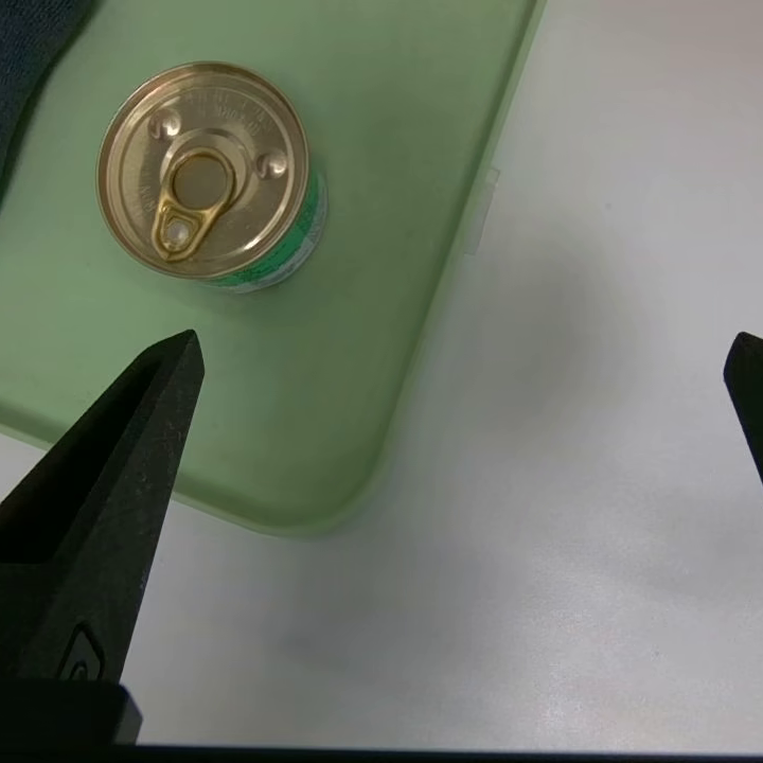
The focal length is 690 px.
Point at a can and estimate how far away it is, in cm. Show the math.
Location: (210, 178)
Edge pixels: (188, 278), (243, 68)
Size in pixels = sqrt((243 - 188)**2 + (278 - 68)**2) = 217 px
Actual size ~ 6.4 cm
Distance = focal length * actual size / size in pixels = 690 * 6.4 / 217 = 20.4 cm
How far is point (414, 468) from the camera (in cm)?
23.0
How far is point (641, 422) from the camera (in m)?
0.223
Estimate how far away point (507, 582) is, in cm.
22.4
